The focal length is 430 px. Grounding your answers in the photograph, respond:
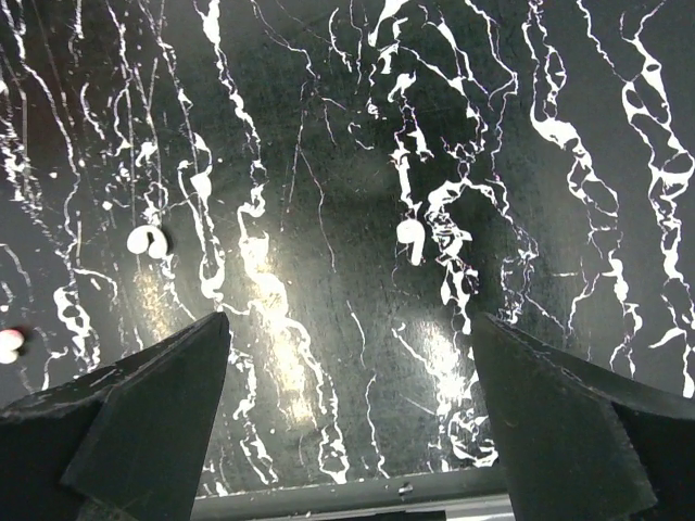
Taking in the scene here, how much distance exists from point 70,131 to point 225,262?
152 millimetres

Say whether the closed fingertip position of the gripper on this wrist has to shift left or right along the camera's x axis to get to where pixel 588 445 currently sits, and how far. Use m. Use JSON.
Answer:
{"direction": "right", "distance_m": 0.043}

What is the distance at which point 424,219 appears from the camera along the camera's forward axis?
293 millimetres

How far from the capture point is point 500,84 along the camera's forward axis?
0.27 meters

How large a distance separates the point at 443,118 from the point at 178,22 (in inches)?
7.62

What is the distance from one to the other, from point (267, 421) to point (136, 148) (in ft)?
0.76

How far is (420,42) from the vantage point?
27.2cm

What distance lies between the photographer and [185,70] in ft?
0.97

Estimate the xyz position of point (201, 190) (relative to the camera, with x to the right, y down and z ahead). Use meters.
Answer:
(-0.110, -0.055, 0.311)

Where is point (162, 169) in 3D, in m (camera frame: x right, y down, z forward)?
(-0.140, -0.070, 0.312)

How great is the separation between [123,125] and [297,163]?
0.439 feet

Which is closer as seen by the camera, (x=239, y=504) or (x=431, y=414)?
(x=431, y=414)

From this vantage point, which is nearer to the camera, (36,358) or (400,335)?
(400,335)

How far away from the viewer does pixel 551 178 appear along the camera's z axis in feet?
0.91

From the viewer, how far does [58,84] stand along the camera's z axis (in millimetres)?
310

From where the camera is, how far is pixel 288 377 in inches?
13.01

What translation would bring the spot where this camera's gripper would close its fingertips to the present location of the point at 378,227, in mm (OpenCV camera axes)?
(20, -46, 149)

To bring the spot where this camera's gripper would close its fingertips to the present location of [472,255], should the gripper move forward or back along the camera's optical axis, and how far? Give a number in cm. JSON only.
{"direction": "forward", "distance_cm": 14.4}

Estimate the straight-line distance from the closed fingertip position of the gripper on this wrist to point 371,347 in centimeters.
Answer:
17.3

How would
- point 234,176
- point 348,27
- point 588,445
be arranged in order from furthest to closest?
point 234,176 > point 348,27 > point 588,445

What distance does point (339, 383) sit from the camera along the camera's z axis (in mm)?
326

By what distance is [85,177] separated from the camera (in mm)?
321

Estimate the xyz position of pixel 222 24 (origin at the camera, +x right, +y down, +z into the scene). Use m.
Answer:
(-0.088, -0.164, 0.286)

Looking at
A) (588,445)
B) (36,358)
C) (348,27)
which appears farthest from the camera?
(36,358)

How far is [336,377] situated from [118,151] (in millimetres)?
235

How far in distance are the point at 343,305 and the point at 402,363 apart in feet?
0.20

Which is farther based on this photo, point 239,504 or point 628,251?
point 239,504
